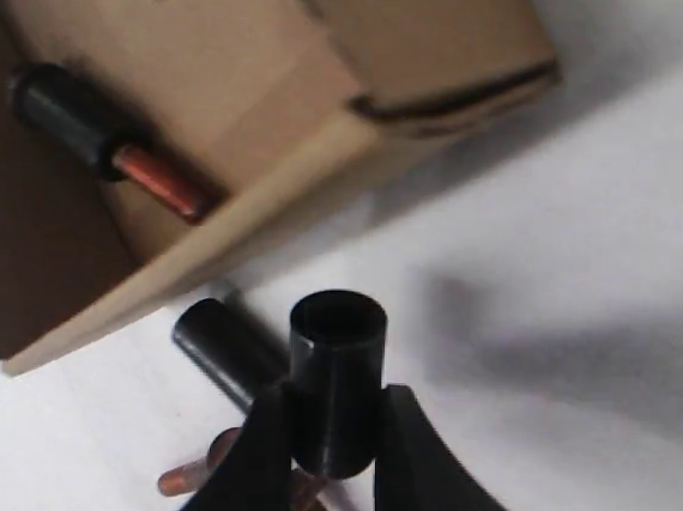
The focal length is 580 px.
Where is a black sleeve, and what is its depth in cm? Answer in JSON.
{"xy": [338, 347], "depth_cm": 9.9}
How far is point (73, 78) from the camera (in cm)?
16.9
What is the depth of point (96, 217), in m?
0.190
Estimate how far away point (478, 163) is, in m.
0.117
